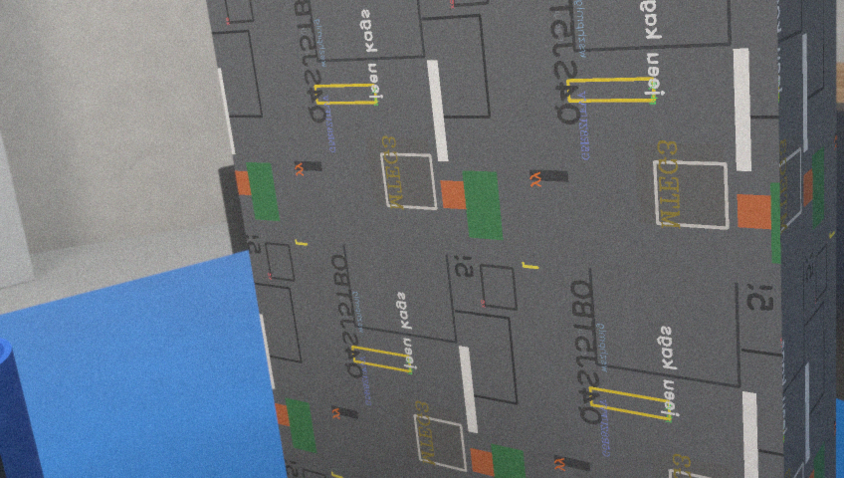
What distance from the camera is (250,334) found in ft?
2.306

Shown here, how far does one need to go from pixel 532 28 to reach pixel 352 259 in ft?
0.343

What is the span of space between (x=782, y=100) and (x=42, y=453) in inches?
18.19

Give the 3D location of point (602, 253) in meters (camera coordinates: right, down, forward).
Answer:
(0.050, 0.004, 0.278)

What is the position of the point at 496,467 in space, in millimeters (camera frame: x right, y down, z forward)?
(24, 74, 325)

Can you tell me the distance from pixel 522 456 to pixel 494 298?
5.3 cm

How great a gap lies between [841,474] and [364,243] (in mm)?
259

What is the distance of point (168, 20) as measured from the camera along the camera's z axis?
3538 millimetres

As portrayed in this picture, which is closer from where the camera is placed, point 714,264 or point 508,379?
point 714,264

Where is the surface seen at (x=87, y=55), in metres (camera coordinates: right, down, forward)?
(-1.174, -0.644, 3.509)

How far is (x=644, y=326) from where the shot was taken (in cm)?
27.8

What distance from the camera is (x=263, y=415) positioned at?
0.573 m

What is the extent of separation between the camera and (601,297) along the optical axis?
0.283 meters

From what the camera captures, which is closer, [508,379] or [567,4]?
[567,4]

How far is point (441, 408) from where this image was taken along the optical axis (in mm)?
331

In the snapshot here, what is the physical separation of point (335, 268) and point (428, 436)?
65mm

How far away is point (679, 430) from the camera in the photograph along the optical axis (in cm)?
28.1

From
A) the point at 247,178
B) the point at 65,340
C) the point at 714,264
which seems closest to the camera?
the point at 714,264

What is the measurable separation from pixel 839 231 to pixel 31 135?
134.13 inches

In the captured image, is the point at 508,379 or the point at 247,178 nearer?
the point at 508,379

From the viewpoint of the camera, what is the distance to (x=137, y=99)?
358.2 centimetres

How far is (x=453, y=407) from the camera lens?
328mm

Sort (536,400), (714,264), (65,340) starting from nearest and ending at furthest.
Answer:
(714,264)
(536,400)
(65,340)
